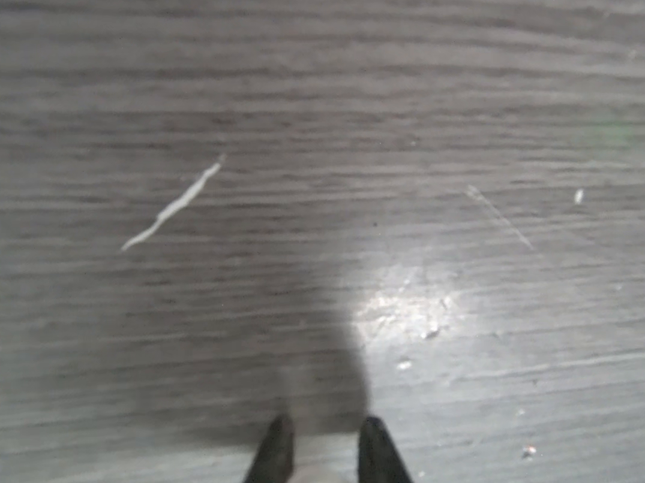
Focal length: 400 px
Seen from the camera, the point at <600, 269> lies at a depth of 3.7 inches.
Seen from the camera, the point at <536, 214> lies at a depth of 3.4 inches.
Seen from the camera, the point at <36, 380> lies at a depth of 3.3 inches.
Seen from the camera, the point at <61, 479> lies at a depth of 3.7 inches.
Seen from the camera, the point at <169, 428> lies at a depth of 3.7 inches.
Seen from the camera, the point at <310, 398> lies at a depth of 3.8 inches.
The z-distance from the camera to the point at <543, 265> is 3.6 inches.
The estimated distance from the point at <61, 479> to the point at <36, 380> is 1.0 inches.
